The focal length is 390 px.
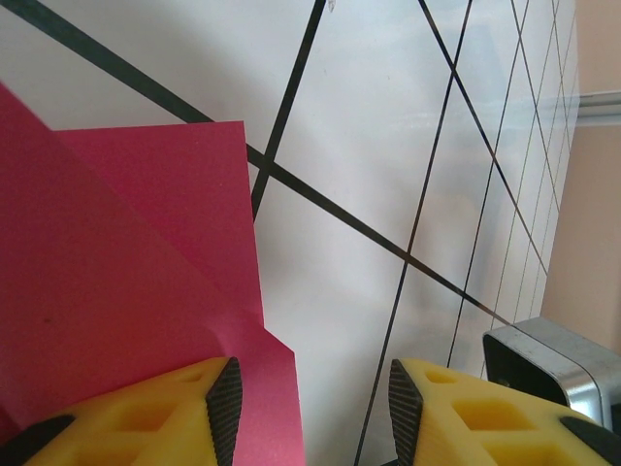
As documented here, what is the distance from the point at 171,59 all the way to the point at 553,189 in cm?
56.5

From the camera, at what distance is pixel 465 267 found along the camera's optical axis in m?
0.250

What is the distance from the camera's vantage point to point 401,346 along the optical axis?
186 mm

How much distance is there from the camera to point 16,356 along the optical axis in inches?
2.45

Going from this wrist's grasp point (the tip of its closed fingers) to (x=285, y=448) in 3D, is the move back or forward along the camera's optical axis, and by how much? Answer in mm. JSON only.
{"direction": "forward", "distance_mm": 21}

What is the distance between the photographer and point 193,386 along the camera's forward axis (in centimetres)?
7.5

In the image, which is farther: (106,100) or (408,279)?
(408,279)

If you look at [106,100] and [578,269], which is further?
[578,269]

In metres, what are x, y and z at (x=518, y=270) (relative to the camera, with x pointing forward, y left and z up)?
(0.391, -0.216, -0.036)

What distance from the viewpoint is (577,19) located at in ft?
1.629

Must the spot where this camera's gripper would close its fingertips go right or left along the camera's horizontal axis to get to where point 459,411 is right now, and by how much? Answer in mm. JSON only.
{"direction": "right", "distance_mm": 26}

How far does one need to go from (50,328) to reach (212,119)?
0.053 meters

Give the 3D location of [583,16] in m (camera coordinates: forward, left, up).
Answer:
(0.493, -0.356, 0.284)

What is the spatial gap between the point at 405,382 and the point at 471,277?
0.204m

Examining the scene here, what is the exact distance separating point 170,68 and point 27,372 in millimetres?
62

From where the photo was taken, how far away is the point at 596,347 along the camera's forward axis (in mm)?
116

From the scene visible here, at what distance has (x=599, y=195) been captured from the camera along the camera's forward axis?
0.618 meters

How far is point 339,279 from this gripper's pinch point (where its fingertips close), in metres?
0.048

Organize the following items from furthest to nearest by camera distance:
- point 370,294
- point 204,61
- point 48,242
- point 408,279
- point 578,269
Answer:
point 578,269 → point 408,279 → point 370,294 → point 204,61 → point 48,242

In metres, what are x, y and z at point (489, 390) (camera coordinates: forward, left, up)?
(0.072, -0.034, -0.029)

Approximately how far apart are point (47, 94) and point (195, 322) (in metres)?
0.051

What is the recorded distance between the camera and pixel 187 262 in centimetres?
8.2

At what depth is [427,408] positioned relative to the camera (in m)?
0.067

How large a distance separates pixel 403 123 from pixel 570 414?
12.3 centimetres

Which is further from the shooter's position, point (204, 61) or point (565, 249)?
point (565, 249)

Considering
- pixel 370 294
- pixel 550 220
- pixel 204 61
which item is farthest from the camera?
pixel 550 220

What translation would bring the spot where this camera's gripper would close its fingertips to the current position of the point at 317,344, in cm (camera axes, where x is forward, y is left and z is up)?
(3.8, -0.2, -0.3)
